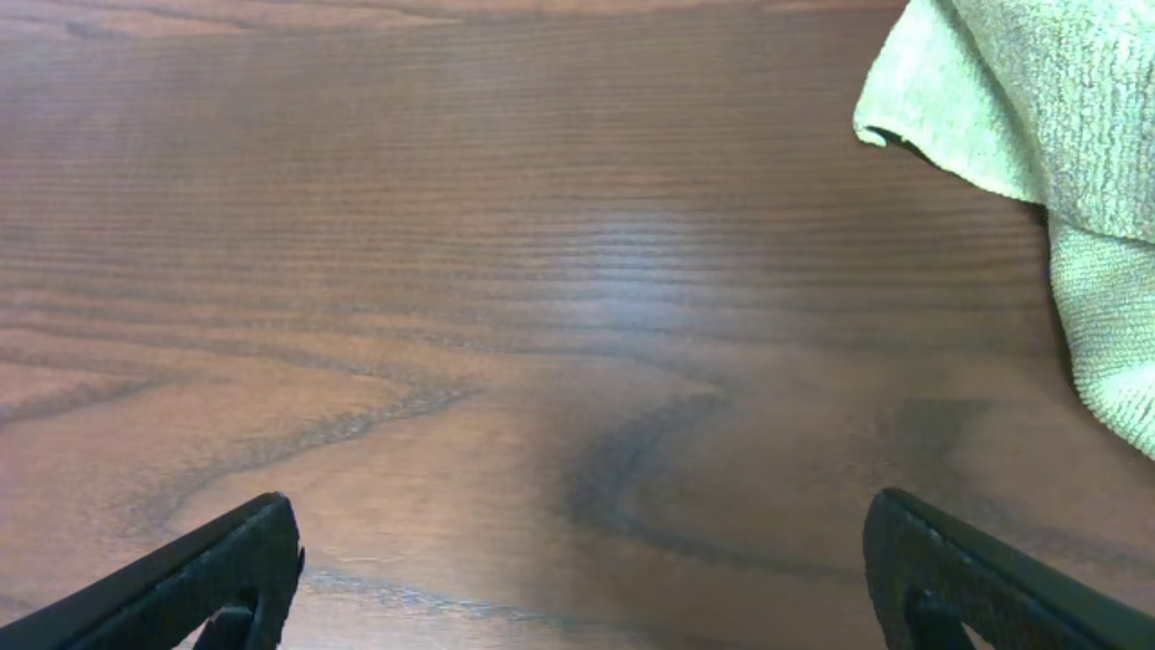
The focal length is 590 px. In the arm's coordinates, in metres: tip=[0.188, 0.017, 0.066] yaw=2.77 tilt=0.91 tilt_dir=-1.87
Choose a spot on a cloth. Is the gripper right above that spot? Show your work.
Cloth: pixel (1013, 80)
Spot straight below the gripper: (598, 574)
Gap right in the image ≈ 0.137 m
Gap up in the image ≈ 0.140 m
Image right, in the arm's axes = (cos(yaw), sin(yaw)) = (cos(2.77), sin(2.77)) = (-0.932, 0.363)
Image up, in the arm's axes = (-sin(yaw), cos(yaw)) = (-0.363, -0.932)
Move = gap right · image right + gap up · image up = 0.137 · (-0.932, 0.363) + 0.140 · (-0.363, -0.932) = (-0.179, -0.081) m
Target = tip + move = (0.188, 0.017) + (-0.179, -0.081) = (0.009, -0.064) m
Length of the move = √((-0.179)² + (-0.081)²) = 0.196 m
Lined up (within 0.02 m)? 0.196 ≥ 0.02, so no
